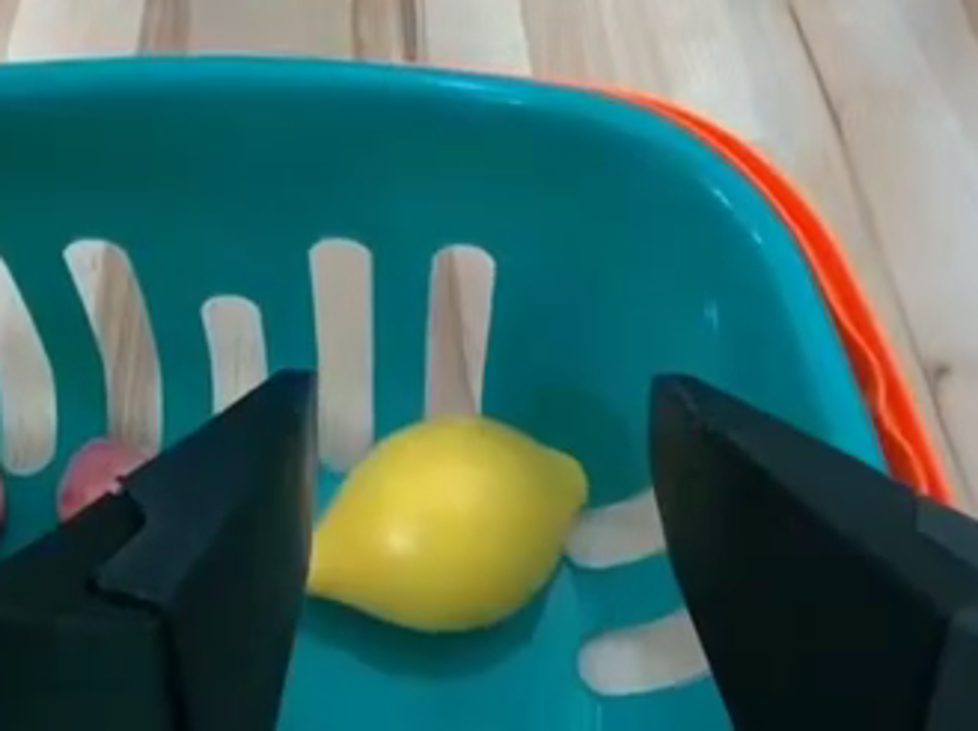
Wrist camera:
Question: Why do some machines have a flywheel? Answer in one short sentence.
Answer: A flywheel stores rotational energy and helps keep the machine's speed steady.

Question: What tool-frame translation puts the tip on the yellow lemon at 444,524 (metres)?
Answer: The fingertips need to go 0.001 meters to the left, 0.060 meters down and 0.061 meters forward.

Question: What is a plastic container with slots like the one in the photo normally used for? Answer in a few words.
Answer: Holding or draining things

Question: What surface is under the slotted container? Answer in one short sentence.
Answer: It is on a light wooden surface made of planks.

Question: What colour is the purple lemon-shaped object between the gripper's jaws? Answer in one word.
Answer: Yellow

